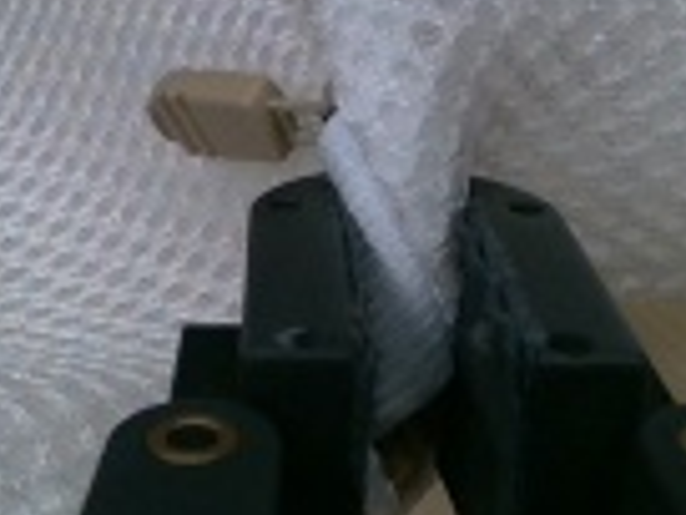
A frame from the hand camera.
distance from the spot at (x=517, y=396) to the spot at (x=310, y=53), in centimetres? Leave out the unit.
4.5
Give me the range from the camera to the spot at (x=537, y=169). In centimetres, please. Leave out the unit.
9.5
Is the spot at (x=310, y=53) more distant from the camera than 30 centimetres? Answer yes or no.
No.
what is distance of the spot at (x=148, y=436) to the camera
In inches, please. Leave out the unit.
2.6
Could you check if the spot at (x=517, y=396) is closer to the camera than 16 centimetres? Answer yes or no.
Yes.
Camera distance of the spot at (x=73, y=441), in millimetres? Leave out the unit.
91
